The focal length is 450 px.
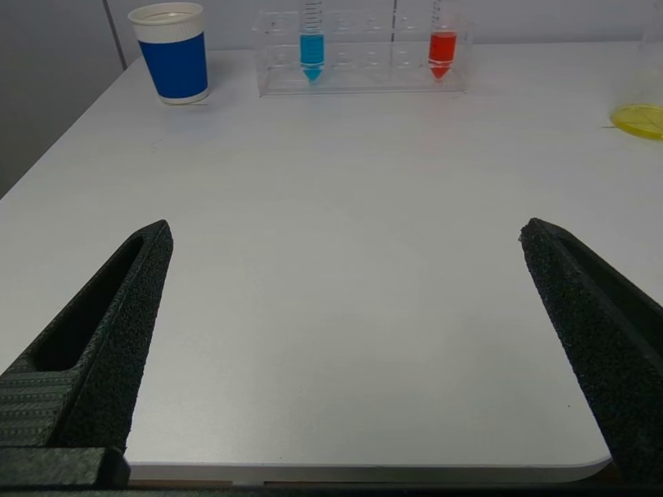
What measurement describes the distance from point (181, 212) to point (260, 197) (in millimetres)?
65

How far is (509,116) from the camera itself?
0.473 metres

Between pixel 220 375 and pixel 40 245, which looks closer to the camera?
pixel 220 375

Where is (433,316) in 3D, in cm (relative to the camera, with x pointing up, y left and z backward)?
(-4.2, -6.2, -27.5)

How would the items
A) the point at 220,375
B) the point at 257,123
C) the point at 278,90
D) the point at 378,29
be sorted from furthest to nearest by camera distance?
the point at 378,29 → the point at 278,90 → the point at 257,123 → the point at 220,375

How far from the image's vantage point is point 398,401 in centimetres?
23.3

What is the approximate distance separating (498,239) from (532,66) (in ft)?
1.213

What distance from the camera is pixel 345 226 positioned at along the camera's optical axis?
1.116 feet

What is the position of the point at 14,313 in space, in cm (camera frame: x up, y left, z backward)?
(-4.2, 20.6, -27.9)

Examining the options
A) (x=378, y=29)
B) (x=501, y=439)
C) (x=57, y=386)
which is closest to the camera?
(x=57, y=386)

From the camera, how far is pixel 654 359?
7.6cm

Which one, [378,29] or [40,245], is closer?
[40,245]

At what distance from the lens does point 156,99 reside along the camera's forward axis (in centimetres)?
52.9

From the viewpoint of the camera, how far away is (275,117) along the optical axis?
0.481 m

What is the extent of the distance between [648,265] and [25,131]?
94.7 cm

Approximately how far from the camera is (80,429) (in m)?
0.068

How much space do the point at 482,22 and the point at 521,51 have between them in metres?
0.072

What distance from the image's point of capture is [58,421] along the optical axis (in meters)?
0.063

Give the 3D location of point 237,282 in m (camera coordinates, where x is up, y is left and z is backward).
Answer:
(-0.023, 0.064, -0.298)

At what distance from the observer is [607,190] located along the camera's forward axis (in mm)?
371

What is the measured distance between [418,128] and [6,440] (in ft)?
1.453

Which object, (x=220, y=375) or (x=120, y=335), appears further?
(x=220, y=375)

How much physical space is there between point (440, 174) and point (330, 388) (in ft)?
0.743
